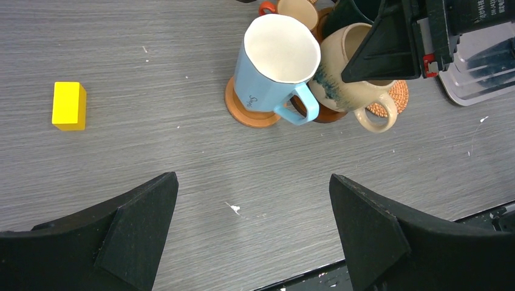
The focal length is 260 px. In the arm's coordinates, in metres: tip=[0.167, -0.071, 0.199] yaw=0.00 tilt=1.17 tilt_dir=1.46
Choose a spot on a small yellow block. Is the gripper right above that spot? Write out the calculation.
Small yellow block: at (68, 111)
Spot straight below the gripper: (216, 202)
Offset right in the picture ≈ -0.169 m
Offset up in the picture ≈ 0.093 m
Picture right, in the arm's axes = (cos(yaw), sin(yaw)) = (cos(0.00), sin(0.00)) = (1.000, 0.000)
Picture up, in the arm's axes = (-sin(yaw), cos(yaw)) = (0.000, 1.000)
Move = offset right × picture right + offset up × picture up = -0.169 × (1.000, 0.000) + 0.093 × (0.000, 1.000) = (-0.169, 0.093) m
Target = tip + move = (0.167, -0.071) + (-0.169, 0.093) = (-0.002, 0.022) m
Distance to move = √((-0.169)² + 0.093²) = 0.193 m
Lined up (within 0.02 m)? 0.193 ≥ 0.02, so no
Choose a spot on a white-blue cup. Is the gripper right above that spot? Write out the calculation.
White-blue cup: at (277, 63)
Spot straight below the gripper: (216, 202)
Offset right in the picture ≈ 0.044 m
Offset up in the picture ≈ 0.129 m
Picture right, in the arm's axes = (cos(yaw), sin(yaw)) = (cos(0.00), sin(0.00)) = (1.000, 0.000)
Picture up, in the arm's axes = (-sin(yaw), cos(yaw)) = (0.000, 1.000)
Move = offset right × picture right + offset up × picture up = 0.044 × (1.000, 0.000) + 0.129 × (0.000, 1.000) = (0.044, 0.129) m
Target = tip + move = (0.167, -0.071) + (0.044, 0.129) = (0.211, 0.058) m
Distance to move = √(0.044² + 0.129²) = 0.136 m
Lined up (within 0.02 m)? 0.136 ≥ 0.02, so no
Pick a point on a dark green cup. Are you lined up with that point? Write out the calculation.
Dark green cup: at (344, 13)
Spot straight below the gripper: (216, 202)
Offset right in the picture ≈ 0.161 m
Offset up in the picture ≈ 0.258 m
Picture right, in the arm's axes = (cos(yaw), sin(yaw)) = (cos(0.00), sin(0.00)) = (1.000, 0.000)
Picture up, in the arm's axes = (-sin(yaw), cos(yaw)) = (0.000, 1.000)
Move = offset right × picture right + offset up × picture up = 0.161 × (1.000, 0.000) + 0.258 × (0.000, 1.000) = (0.161, 0.258) m
Target = tip + move = (0.167, -0.071) + (0.161, 0.258) = (0.328, 0.187) m
Distance to move = √(0.161² + 0.258²) = 0.304 m
Lined up (within 0.02 m)? 0.304 ≥ 0.02, so no
